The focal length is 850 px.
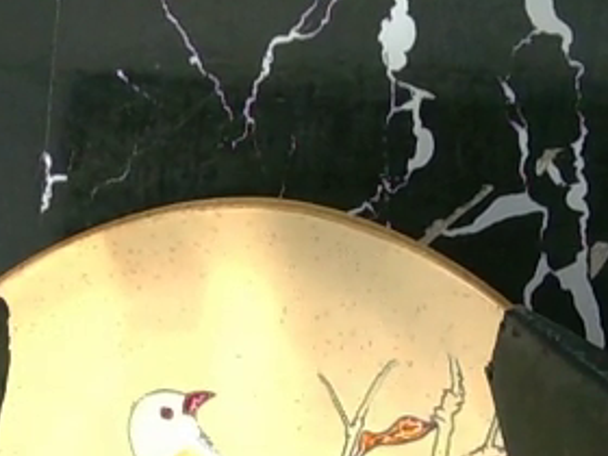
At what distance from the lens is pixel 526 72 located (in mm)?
190

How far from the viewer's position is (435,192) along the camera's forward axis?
0.197 m

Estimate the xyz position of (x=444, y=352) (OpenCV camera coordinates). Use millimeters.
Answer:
(29, 26, 180)

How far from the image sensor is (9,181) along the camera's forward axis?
23.3 cm

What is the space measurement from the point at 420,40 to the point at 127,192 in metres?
0.084

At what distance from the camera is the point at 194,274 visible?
0.195m

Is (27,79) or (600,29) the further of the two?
(27,79)

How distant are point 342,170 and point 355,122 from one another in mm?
12

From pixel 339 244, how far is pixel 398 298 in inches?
0.66

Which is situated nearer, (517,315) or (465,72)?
(517,315)

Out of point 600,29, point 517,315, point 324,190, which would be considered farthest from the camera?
point 324,190

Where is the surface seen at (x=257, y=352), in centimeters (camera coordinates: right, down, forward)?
(-1.1, 2.9, 19.8)

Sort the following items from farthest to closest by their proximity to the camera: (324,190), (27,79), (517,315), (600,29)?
1. (27,79)
2. (324,190)
3. (600,29)
4. (517,315)

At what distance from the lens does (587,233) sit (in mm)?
188

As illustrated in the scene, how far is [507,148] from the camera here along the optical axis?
19.2 cm

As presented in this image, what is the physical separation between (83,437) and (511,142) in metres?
0.128

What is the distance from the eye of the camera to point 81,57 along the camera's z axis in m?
0.225

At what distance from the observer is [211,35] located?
0.698ft

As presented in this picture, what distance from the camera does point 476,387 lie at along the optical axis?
179 mm

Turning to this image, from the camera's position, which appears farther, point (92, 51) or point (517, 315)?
point (92, 51)

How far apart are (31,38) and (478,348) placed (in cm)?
14.5

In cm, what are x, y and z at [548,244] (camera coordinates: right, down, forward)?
(5.3, 0.4, 19.0)

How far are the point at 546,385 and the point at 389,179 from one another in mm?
86
